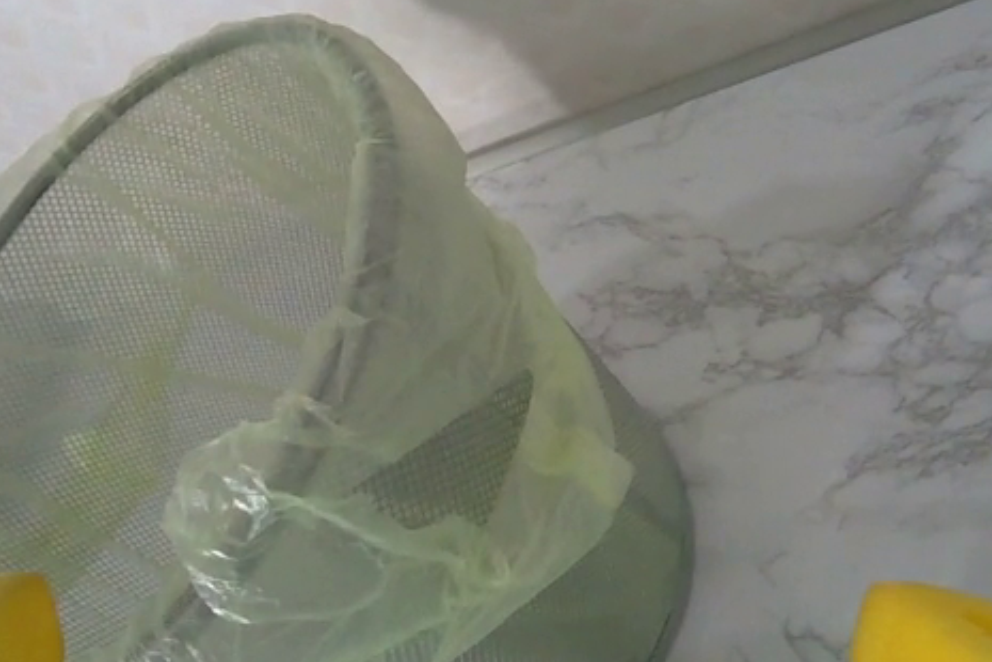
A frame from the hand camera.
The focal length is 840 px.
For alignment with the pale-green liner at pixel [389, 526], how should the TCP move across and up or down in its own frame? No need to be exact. Left 2 centimeters, down 6 centimeters.
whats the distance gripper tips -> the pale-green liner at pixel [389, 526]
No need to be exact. Roughly 11 centimeters.
